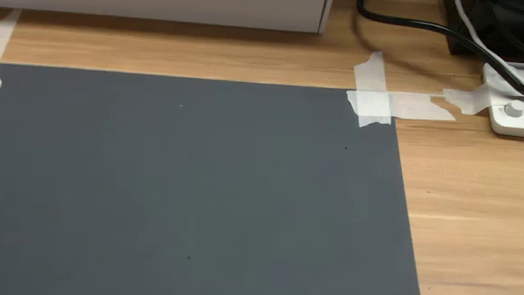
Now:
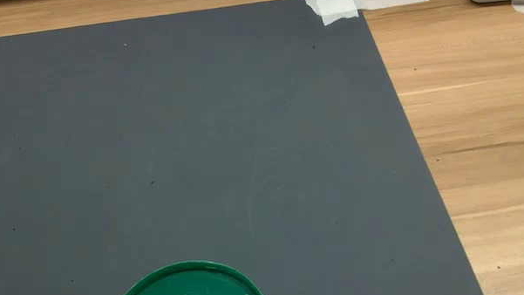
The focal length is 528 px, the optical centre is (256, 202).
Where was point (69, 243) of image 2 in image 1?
out of view
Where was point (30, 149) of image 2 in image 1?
[86, 199]
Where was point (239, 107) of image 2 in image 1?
[273, 196]
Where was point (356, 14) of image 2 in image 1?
[389, 121]
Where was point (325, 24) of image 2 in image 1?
[360, 125]
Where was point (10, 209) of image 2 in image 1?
[65, 258]
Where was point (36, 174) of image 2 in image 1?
[90, 226]
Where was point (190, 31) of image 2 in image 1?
[241, 104]
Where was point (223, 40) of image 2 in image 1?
[269, 121]
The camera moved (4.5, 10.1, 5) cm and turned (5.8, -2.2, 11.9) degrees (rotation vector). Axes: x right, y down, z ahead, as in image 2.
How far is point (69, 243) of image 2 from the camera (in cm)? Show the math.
Match in image 1: out of view, so can't triangulate
Depth by eye ≈ 31.8 cm
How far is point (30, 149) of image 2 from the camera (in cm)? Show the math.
Match in image 1: (86, 199)
Lens distortion: small
Without the rotation = (86, 199) rotated by (-5.8, 2.2, -11.9) degrees = (115, 285)
Shift in y = 285 − 149 = 136 px
Pixels from centre = 285 − 202 = 83 px
Depth = (focal length × move down − pixels from centre × move ahead) ÷ shift = (528 × 10.1 − 83 × 5) ÷ 136 = (5332.8 − 415) ÷ 136 = 4917.8 ÷ 136 = 36.2 cm
